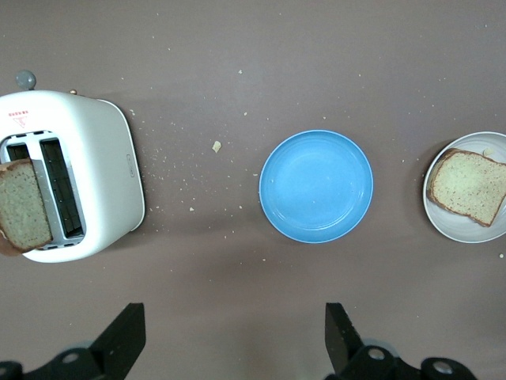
**Based on this wrist cam shot, is the blue plate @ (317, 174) left of where the TCP is now? True or false?**
False.

**Based on this wrist cam shot, is the toaster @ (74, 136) left of where the TCP is now? True or false?**
True.

**What is the depth gap between the gripper fingertips and the blue plate, along the approach direction only (centimetres)?**
Roughly 38.9 cm.

**How far back from the lens is the toaster (centimetres)?**
Roughly 37.8 cm.

**To aim at the blue plate, must I shift up or down in what my camera sees?**
Up.

